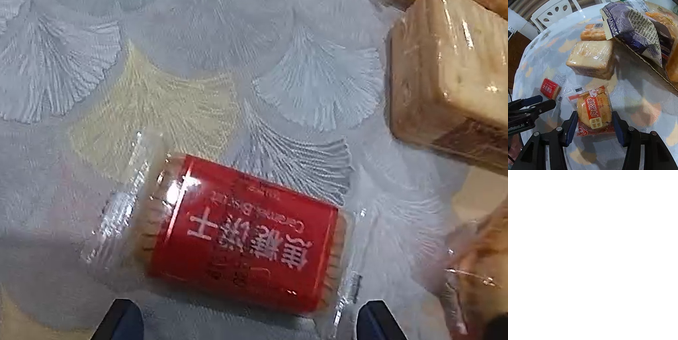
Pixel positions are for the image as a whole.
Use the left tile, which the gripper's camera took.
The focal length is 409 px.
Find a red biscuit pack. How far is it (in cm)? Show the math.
Location: (243, 242)
Opposite edges: (215, 295), (249, 174)
Span in pixels = sqrt((249 - 215)**2 + (295 - 174)**2) = 126 px
Actual span ~ 3.7 cm
Distance = focal length * actual span / span in pixels = 409 * 3.7 / 126 = 12.0 cm
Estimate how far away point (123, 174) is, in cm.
12.3
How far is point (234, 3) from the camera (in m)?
0.142
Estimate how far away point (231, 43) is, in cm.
13.9
